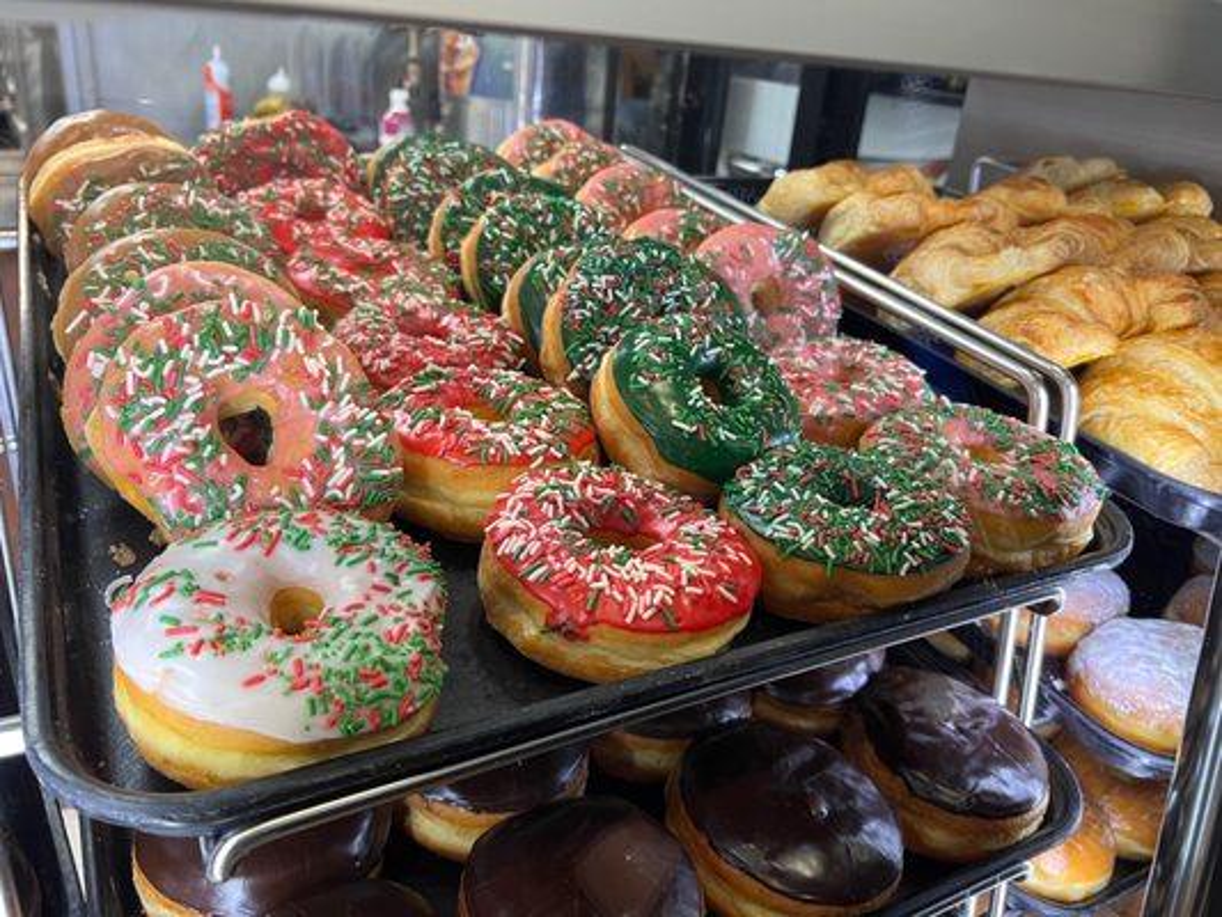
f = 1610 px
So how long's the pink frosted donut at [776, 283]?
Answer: 7.6 cm.
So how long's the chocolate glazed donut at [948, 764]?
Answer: 9.4 cm.
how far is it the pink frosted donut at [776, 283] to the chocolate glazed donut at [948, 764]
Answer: 25.1 cm.
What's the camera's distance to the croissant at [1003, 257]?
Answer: 86.9 cm.
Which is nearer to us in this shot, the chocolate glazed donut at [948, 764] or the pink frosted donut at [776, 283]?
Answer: The chocolate glazed donut.
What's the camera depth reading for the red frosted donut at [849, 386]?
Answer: 73.6 cm.
